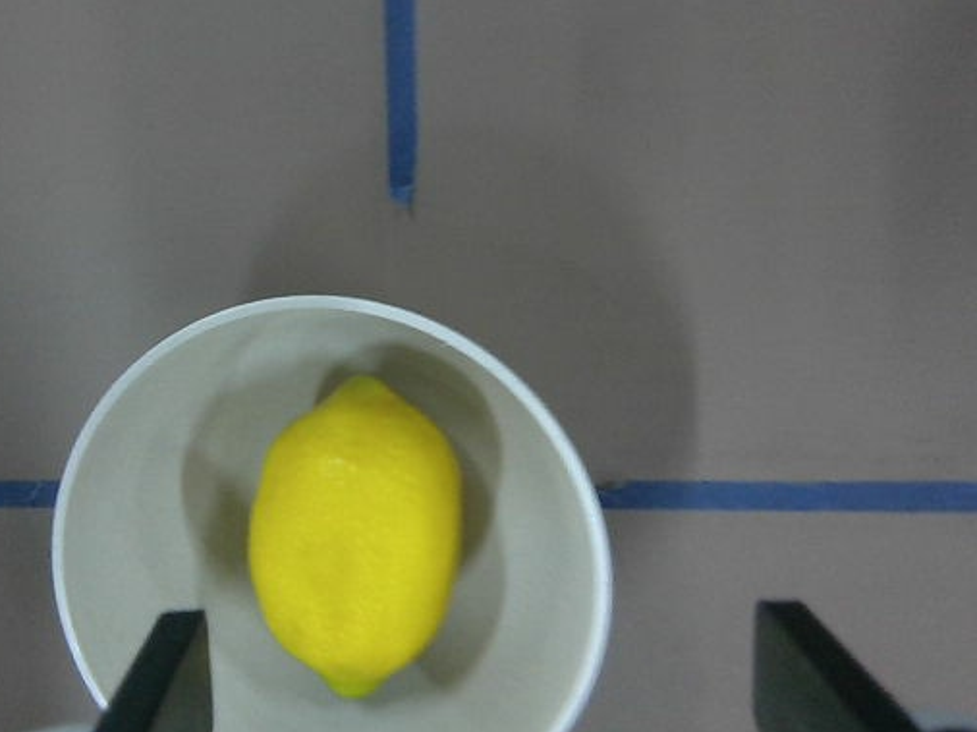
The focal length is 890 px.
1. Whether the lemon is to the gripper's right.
no
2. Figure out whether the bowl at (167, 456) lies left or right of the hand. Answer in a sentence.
The side of the gripper that the bowl is on is the left.
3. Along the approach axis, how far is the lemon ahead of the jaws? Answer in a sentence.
The lemon lies ahead of the gripper tips, along the gripper axis, by 8.6 cm.
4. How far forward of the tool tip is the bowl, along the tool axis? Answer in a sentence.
For the fingertips to be even with the bowl, the arm must advance 11.8 cm.
